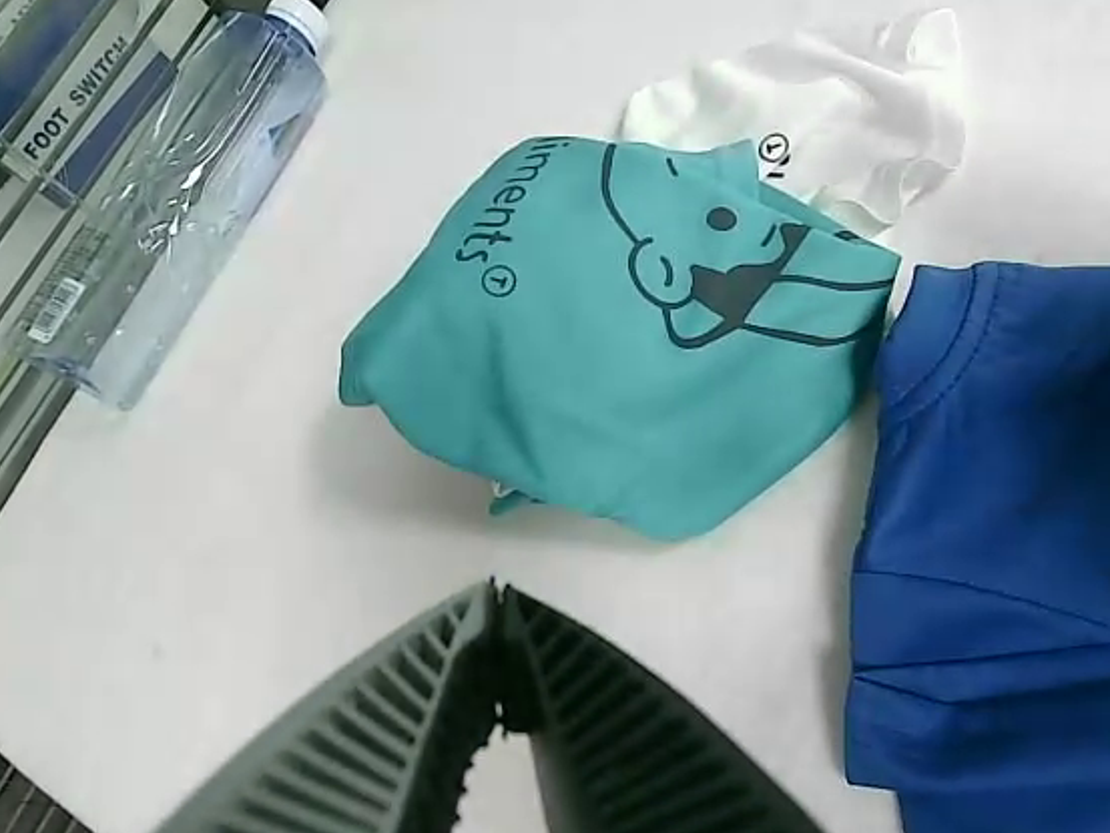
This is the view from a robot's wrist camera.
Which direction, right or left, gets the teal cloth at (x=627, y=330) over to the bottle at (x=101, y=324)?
Left.
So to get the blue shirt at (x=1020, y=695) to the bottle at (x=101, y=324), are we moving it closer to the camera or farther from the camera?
Farther.
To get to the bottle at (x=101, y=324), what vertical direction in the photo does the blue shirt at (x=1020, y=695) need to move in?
Up.
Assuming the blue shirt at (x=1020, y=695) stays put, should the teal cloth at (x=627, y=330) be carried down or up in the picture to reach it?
Down.
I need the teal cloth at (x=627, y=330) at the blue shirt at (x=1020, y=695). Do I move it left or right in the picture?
Right.
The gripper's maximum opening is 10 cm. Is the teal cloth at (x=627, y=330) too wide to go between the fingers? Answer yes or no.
Yes.
